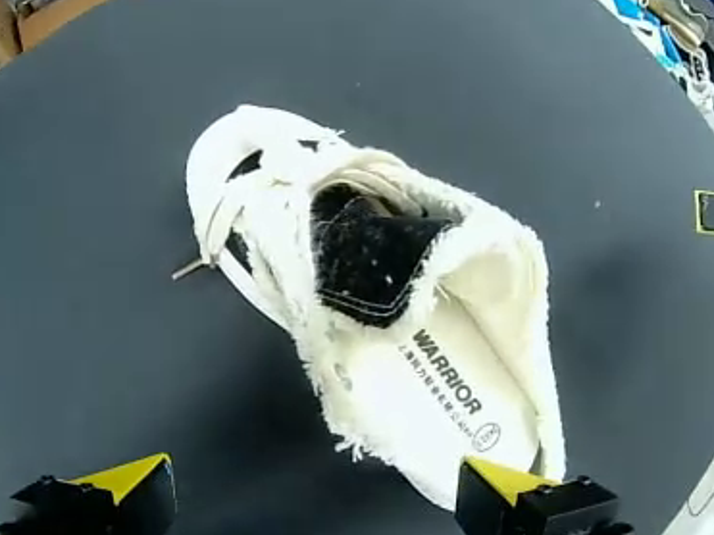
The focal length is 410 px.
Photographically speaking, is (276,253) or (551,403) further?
(551,403)

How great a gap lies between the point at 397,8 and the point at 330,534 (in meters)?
0.409

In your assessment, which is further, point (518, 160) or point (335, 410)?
point (518, 160)

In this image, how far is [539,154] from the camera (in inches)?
11.05

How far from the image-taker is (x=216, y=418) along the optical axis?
198 millimetres

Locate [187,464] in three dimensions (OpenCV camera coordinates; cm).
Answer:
(-9.1, 10.5, 18.7)

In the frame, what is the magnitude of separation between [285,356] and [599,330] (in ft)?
0.685

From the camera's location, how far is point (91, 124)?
0.249m

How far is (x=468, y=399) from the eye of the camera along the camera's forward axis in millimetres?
189

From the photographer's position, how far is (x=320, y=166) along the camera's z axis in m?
0.155

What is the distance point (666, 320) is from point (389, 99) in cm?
27.4

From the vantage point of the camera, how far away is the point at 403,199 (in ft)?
0.512

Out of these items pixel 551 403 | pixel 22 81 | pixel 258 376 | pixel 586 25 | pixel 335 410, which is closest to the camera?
pixel 335 410

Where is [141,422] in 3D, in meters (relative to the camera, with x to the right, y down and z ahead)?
(-0.119, 0.084, 0.191)

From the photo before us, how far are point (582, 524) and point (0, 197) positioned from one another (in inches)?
14.78

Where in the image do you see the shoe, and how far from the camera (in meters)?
(383, 320), 0.115 meters

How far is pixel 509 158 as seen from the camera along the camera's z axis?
27.4cm

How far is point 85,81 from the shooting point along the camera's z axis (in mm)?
263
